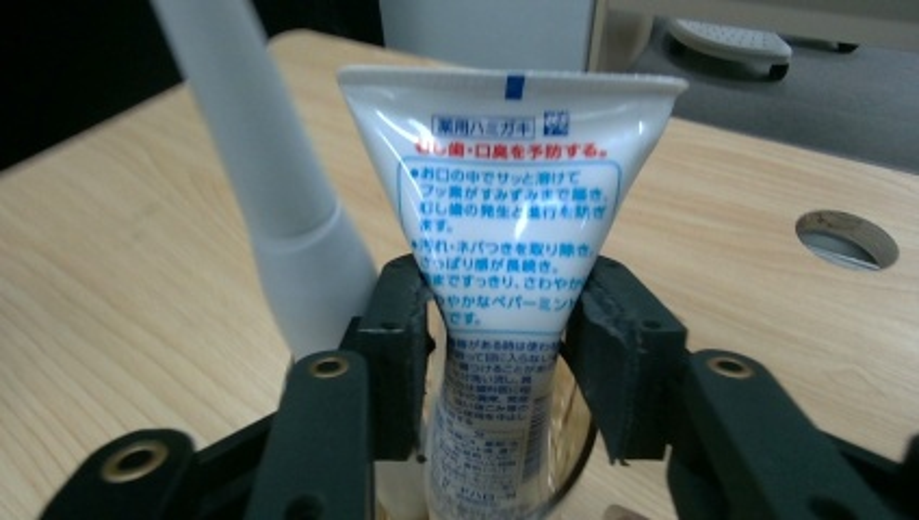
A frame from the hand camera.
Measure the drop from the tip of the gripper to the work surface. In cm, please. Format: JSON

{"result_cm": 12}

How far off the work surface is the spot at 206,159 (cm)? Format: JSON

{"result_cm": 0}

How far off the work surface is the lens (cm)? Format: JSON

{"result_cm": 20}

